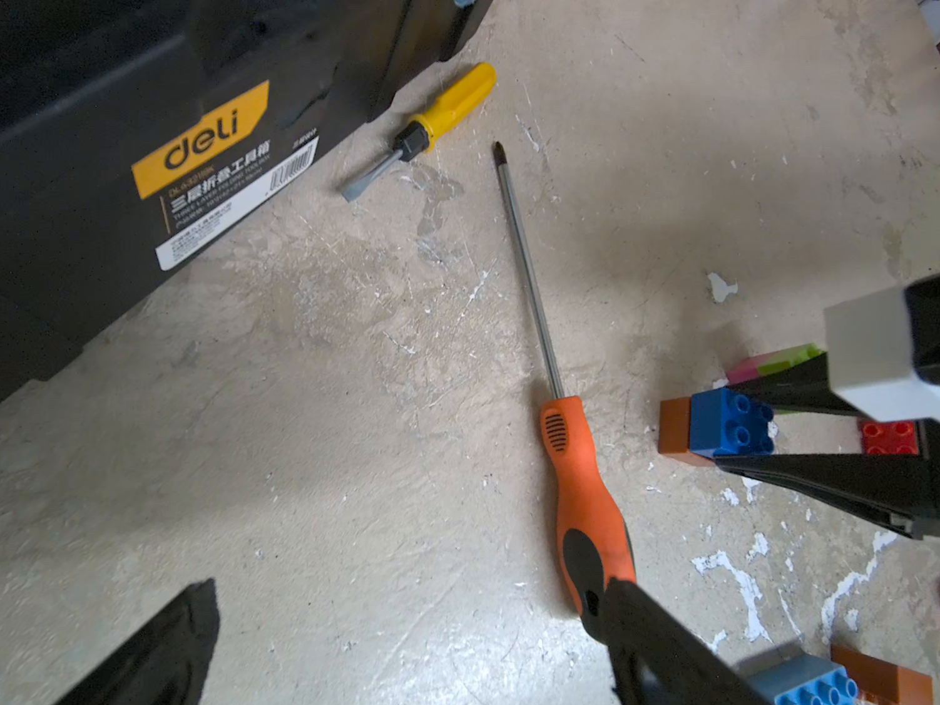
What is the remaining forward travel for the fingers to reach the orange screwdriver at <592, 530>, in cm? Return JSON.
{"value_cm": 8.1}
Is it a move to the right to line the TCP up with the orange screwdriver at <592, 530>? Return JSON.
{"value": true}
